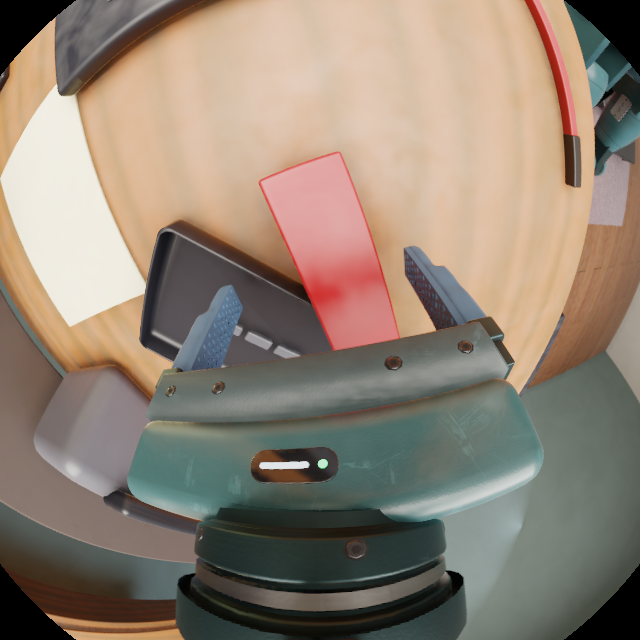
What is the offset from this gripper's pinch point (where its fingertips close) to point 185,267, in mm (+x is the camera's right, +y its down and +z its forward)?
(-107, -16, 23)

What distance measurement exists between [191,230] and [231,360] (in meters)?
0.143

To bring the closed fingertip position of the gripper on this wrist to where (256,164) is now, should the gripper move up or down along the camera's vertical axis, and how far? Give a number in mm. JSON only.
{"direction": "up", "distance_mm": 74}

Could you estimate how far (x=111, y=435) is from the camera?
0.196m

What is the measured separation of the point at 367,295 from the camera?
13.8cm

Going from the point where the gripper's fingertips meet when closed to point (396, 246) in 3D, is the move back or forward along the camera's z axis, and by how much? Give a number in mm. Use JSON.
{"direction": "forward", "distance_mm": 19}

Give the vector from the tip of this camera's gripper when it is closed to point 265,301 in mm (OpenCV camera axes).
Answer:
(-43, 11, 45)

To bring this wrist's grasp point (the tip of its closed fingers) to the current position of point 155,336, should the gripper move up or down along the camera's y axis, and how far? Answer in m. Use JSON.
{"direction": "down", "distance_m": 0.044}

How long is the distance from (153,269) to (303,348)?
151 millimetres

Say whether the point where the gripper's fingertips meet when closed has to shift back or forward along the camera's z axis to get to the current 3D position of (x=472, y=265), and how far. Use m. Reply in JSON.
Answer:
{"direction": "forward", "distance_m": 0.027}

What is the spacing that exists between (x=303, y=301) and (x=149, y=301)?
13.9cm

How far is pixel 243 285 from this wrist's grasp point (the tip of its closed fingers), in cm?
6.9

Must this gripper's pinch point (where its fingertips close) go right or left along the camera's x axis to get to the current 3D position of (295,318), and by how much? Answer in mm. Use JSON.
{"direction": "left", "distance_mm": 19}

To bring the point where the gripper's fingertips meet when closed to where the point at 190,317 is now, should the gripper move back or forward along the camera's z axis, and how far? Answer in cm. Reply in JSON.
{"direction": "forward", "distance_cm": 5.5}

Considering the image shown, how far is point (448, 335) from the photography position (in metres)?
0.061

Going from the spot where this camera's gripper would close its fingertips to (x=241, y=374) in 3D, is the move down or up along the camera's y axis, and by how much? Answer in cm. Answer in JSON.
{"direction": "down", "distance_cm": 4.3}

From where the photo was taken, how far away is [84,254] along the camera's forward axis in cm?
15.2

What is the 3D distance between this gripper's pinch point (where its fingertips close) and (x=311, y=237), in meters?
0.035

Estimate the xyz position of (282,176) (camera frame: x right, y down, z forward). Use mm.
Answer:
(-18, -70, 103)

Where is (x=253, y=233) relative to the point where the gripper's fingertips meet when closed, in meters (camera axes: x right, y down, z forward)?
(-0.046, -0.036, 0.012)
